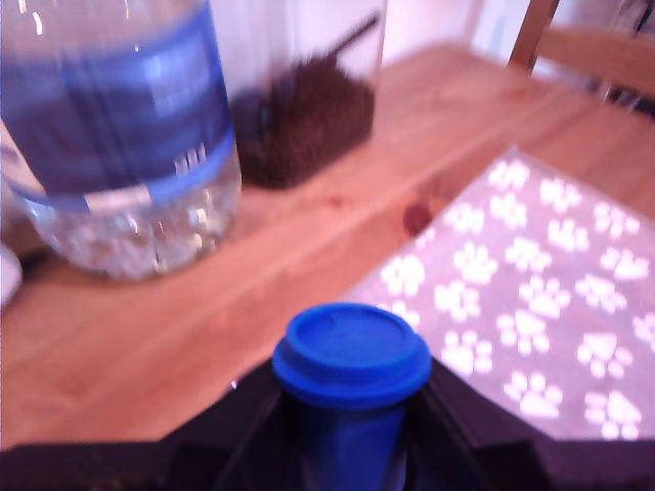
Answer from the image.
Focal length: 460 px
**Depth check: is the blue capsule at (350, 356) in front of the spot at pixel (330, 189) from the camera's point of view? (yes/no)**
yes

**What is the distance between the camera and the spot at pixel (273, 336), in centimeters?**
30.5 centimeters

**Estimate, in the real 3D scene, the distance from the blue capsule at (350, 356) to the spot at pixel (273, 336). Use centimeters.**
21.7 centimeters

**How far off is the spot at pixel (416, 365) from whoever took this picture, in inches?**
3.8 inches

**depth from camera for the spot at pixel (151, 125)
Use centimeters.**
25.7 centimeters

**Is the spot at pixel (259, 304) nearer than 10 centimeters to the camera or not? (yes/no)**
no

